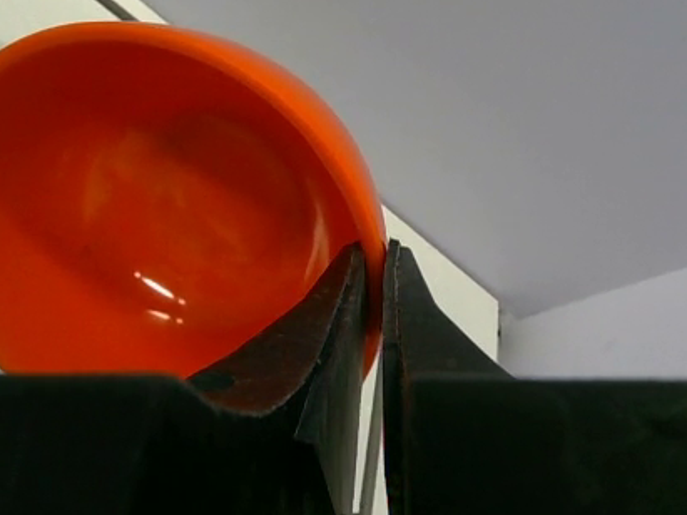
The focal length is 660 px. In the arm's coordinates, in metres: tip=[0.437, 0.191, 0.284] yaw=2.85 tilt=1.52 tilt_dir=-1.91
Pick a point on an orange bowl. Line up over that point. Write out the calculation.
Orange bowl: at (139, 189)
Going straight down, the gripper lands at: (215, 333)
Offset right in the picture ~ -0.033 m
Offset up in the picture ~ 0.032 m
Picture right, in the arm's axes = (cos(yaw), sin(yaw)) = (cos(2.85), sin(2.85)) = (-0.958, 0.287)
Picture up, in the arm's axes = (-sin(yaw), cos(yaw)) = (-0.287, -0.958)
Move = offset right * picture right + offset up * picture up = -0.033 * (-0.958, 0.287) + 0.032 * (-0.287, -0.958) = (0.022, -0.040) m
Target = tip + move = (0.437, 0.191) + (0.022, -0.040) = (0.459, 0.151) m
Length of the move = sqrt(0.022**2 + (-0.040)**2) = 0.046 m
Already lined up (within 0.02 m)? 0.046 >= 0.02, so no
